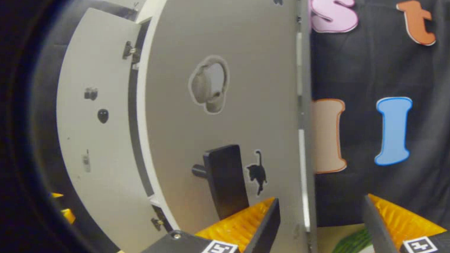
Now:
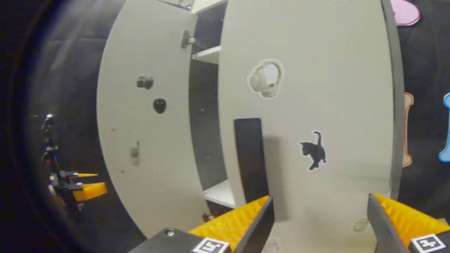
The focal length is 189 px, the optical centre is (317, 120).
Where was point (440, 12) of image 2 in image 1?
[380, 18]
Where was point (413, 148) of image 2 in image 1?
[347, 153]
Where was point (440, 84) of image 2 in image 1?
[373, 90]
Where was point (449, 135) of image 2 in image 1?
[384, 139]
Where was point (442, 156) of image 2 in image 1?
[378, 160]
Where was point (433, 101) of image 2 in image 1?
[365, 106]
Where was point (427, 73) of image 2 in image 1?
[359, 78]
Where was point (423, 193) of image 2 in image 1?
[362, 196]
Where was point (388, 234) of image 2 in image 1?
on the gripper
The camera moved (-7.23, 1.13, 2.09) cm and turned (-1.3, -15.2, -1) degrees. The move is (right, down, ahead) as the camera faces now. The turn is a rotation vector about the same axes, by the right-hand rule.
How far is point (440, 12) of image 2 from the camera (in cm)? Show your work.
Match in image 1: (380, 18)
Lens distortion: too large to triangulate
Depth ≈ 56.5 cm
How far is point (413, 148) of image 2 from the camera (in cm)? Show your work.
Match in image 1: (347, 153)
Lens distortion: too large to triangulate
Depth ≈ 66.5 cm
